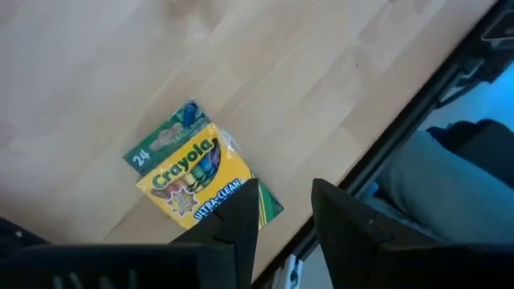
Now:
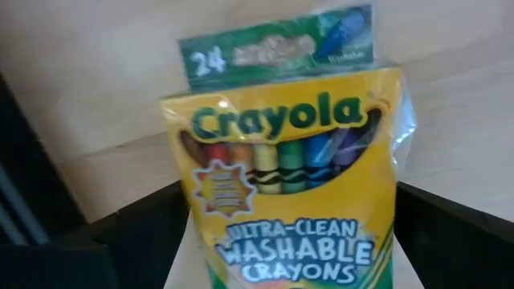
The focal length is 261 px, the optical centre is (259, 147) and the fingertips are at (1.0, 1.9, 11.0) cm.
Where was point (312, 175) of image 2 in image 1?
[209, 173]
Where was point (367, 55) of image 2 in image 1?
[203, 117]
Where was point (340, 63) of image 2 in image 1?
[195, 126]
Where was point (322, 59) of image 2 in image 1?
[188, 128]
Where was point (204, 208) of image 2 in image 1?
[179, 215]
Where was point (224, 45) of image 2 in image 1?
[144, 146]
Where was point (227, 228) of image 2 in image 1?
[194, 216]
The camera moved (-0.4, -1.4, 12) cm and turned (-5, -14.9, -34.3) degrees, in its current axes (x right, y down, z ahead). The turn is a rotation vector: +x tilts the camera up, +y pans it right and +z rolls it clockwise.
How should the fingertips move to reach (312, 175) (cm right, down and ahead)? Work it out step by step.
In image 1: (209, 173)
Lens distortion: small
With the camera's turn undone = (209, 173) rotated by (5, 14.9, 34.3) degrees = (274, 139)
Parallax in x = 274 - 312 = -38 px
Pixels from centre = 274 - 259 = 15 px
Depth = (focal length * move right - pixels from centre * move ahead) / parallax = (261 * (-0.4) - 15 * 12) / (-38) = (-104.4 - 180) / (-38) = -284.4 / (-38) = 7.5 cm
Right of the camera = (x - centre x) * depth / focal length = (312 - 259) * 7.5 / 261 = 1.5 cm
Down from the camera = (y - centre y) * depth / focal length = (175 - 147) * 7.5 / 261 = 0.8 cm
From the fingertips = (right, down, depth) - fingertips = (1.5, 0.8, 7.5) - (1.0, 1.9, 11.0) = (0.5, -1.1, -3.5) cm
If I closed now, would that point be between the fingertips? no
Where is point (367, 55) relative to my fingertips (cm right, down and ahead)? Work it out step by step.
In image 1: (203, 117)
Lens distortion: small
With the camera's turn undone = (203, 117) rotated by (5, 14.9, 34.3) degrees = (301, 88)
Parallax in x = 301 - 367 = -66 px
Pixels from centre = 301 - 259 = 42 px
Depth = (focal length * move right - pixels from centre * move ahead) / parallax = (261 * (-0.4) - 42 * 12) / (-66) = (-104.4 - 504) / (-66) = -608.4 / (-66) = 9.2 cm
Right of the camera = (x - centre x) * depth / focal length = (367 - 259) * 9.2 / 261 = 3.8 cm
Down from the camera = (y - centre y) * depth / focal length = (55 - 147) * 9.2 / 261 = -3.2 cm
From the fingertips = (right, down, depth) - fingertips = (3.8, -3.2, 9.2) - (1.0, 1.9, 11.0) = (2.8, -5.1, -1.8) cm
If I closed now, would that point be between the fingertips? no
